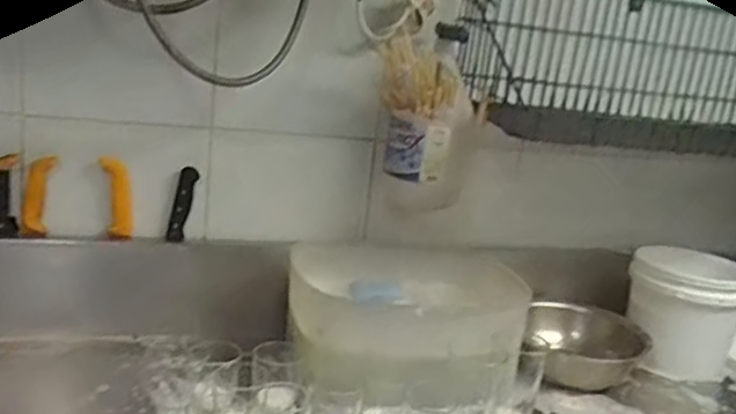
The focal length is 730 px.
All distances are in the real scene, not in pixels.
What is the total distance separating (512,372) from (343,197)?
1.429 ft

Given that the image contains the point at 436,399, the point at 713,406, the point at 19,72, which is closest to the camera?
the point at 436,399

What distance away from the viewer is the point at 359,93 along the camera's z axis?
1.25 metres

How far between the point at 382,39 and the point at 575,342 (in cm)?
65.2

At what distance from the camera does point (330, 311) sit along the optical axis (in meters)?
1.06

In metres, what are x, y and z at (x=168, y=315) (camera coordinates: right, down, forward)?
(-0.339, 0.184, 1.234)

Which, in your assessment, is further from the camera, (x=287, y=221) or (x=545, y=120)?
(x=287, y=221)

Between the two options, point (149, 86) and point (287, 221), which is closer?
point (149, 86)

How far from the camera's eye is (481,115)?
1.18 meters

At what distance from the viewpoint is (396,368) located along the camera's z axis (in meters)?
1.02

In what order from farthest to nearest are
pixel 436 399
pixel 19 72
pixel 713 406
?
pixel 713 406 > pixel 19 72 > pixel 436 399

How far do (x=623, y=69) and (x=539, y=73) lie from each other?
15.8cm

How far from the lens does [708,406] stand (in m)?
1.24

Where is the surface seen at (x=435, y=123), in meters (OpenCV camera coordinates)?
(0.110, -0.136, 1.181)

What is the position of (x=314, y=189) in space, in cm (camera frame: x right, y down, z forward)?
(-9.9, -3.3, 133.2)

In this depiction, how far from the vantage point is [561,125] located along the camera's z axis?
41.34 inches

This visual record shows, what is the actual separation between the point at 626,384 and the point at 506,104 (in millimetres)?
556

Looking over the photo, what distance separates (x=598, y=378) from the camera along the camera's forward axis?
3.958ft

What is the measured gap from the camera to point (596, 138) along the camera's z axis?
1.02 metres

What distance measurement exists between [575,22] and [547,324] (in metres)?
0.56

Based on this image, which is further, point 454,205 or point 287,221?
point 287,221

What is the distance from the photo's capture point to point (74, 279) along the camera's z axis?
121.3 centimetres

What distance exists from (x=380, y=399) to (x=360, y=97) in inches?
20.25
